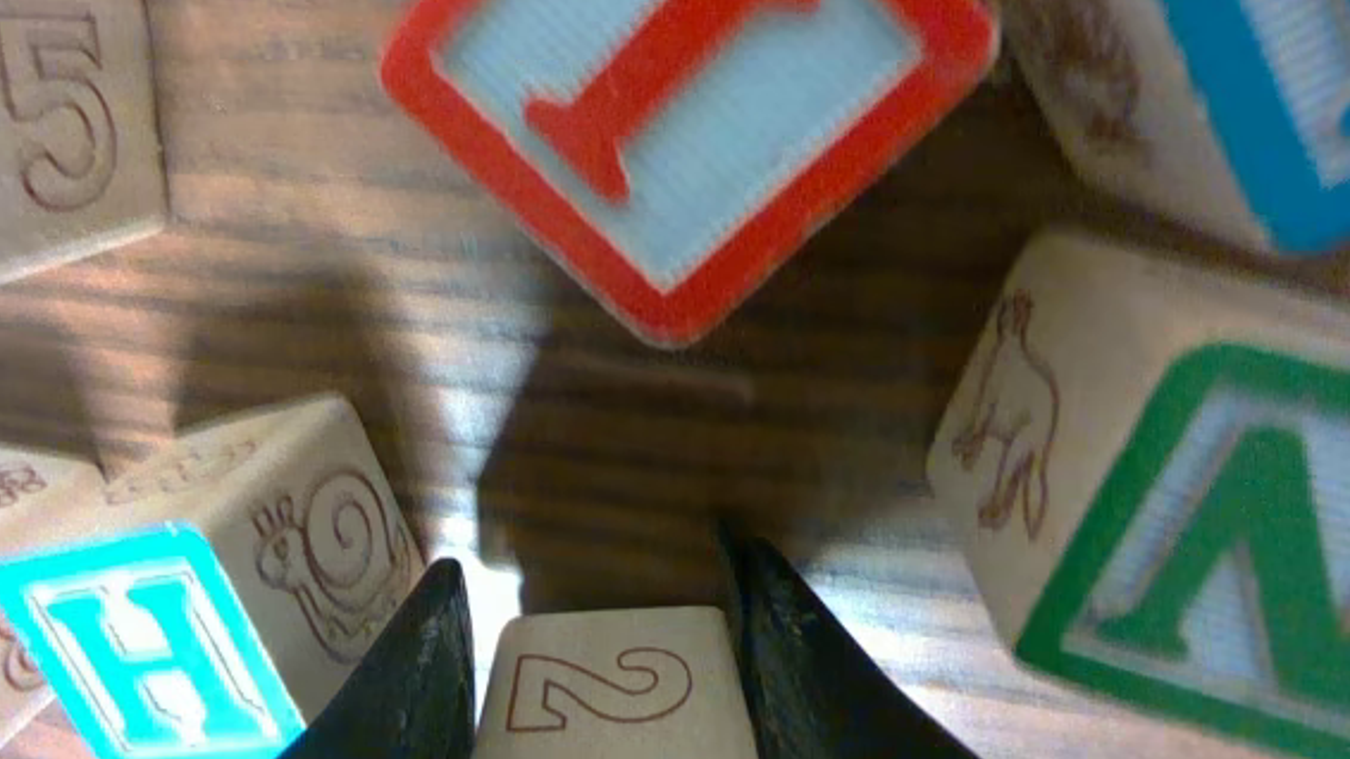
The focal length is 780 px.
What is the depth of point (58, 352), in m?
0.107
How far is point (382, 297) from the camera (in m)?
0.094
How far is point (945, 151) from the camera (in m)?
0.076
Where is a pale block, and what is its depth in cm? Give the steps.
Pixel: (616, 681)
Opposite edges: (490, 687), (738, 687)
Size in pixels = 738 - 490 = 248 px
Physical size ≈ 2.7 cm
Depth = focal length × physical size / size in pixels = 780 × 2.7 / 248 = 8.5 cm
